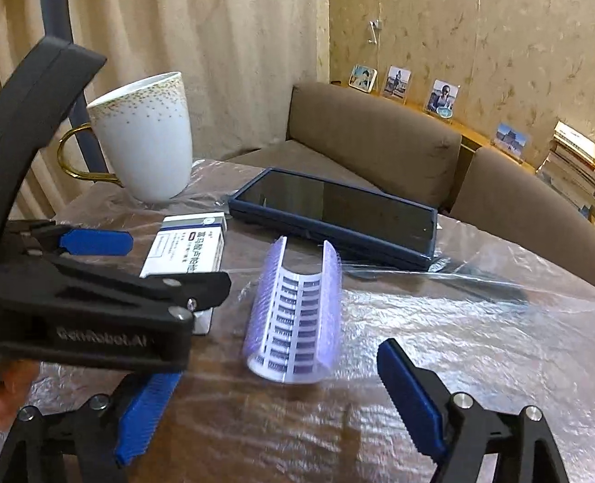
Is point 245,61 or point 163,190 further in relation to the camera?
point 245,61

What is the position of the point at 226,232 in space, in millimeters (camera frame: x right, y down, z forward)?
(-54, -8, 211)

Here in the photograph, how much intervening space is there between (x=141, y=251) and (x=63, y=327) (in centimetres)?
15.5

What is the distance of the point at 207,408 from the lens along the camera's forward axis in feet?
0.38

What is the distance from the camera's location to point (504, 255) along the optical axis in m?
0.19

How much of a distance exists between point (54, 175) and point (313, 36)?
142.3cm

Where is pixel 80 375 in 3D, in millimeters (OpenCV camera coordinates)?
(-133, 79, 120)

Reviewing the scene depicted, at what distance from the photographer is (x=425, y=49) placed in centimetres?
94.2

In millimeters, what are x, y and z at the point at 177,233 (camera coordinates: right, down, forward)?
(-85, -7, 189)

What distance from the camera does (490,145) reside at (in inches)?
33.15

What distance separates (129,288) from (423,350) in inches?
5.69

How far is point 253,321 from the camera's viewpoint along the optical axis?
13.5 cm

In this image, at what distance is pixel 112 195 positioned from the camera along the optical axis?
10.61 inches

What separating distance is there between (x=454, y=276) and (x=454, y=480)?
15.3 centimetres

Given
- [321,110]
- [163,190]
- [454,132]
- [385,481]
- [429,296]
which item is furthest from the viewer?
[321,110]

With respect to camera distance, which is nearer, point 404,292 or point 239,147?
point 404,292

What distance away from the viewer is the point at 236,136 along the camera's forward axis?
1.36 meters

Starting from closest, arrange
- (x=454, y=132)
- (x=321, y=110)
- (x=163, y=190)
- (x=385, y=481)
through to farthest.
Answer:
1. (x=385, y=481)
2. (x=163, y=190)
3. (x=454, y=132)
4. (x=321, y=110)

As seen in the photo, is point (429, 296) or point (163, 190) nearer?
point (429, 296)

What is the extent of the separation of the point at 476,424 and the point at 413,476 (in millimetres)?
63

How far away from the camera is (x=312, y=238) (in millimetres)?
199

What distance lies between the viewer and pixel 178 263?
167mm

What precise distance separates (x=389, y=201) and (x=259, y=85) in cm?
129.4
